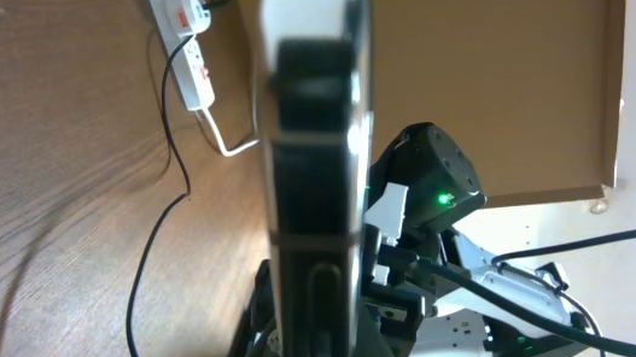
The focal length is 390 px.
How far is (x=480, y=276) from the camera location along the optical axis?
346 mm

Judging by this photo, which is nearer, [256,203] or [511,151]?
[256,203]

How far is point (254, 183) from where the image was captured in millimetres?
797

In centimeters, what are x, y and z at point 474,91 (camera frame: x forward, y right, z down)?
(86.4, 35.2, -19.6)

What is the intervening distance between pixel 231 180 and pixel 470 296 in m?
0.463

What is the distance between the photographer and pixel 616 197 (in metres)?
2.640

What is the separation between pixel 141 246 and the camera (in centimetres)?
42.1

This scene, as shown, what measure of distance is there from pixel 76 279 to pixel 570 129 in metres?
0.957

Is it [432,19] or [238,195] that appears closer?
[238,195]

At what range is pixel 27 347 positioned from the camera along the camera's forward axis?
28.1cm

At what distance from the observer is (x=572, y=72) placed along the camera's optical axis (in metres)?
0.815

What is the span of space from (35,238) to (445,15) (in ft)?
2.644

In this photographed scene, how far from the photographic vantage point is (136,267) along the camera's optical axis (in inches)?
16.12

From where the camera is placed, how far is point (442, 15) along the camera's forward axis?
814mm

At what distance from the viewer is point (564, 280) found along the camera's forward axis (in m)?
0.424

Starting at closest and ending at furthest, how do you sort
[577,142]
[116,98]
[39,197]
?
1. [39,197]
2. [116,98]
3. [577,142]

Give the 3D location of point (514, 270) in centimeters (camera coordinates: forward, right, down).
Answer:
(39.2, 20.0, 9.4)

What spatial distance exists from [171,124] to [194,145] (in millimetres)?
62

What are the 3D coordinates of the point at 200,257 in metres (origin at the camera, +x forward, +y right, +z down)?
(0.541, -0.160, 0.108)

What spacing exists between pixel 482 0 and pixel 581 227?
2603 mm

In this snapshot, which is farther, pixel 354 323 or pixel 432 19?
pixel 432 19

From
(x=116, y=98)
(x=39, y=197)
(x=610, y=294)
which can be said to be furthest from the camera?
(x=610, y=294)

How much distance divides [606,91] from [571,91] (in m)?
0.071
